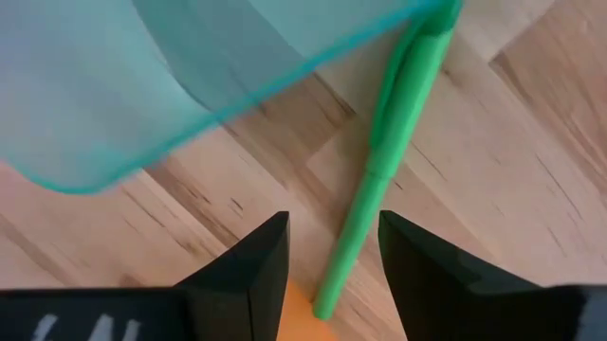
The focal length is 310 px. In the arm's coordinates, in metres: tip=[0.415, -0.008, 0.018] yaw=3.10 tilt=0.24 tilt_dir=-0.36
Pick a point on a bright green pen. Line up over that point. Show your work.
Bright green pen: pixel (379, 170)
Going straight down, the gripper lands at: (347, 200)
Error right in the image ≈ 0.012 m
Error up in the image ≈ 0.015 m
Image right, in the arm's axes = (cos(yaw), sin(yaw)) = (cos(3.10), sin(3.10)) = (-0.999, 0.042)
Image up, in the arm's axes = (-sin(yaw), cos(yaw)) = (-0.042, -0.999)
Move = error right × image right + error up × image up = 0.012 × (-0.999, 0.042) + 0.015 × (-0.042, -0.999) = (-0.013, -0.014) m
New position = tip + move = (0.415, -0.008) + (-0.013, -0.014) = (0.402, -0.022) m
Distance to move = √((-0.013)² + (-0.014)²) = 0.019 m
Lined up before moving (within 0.02 m)? 0.019 < 0.02, so yes
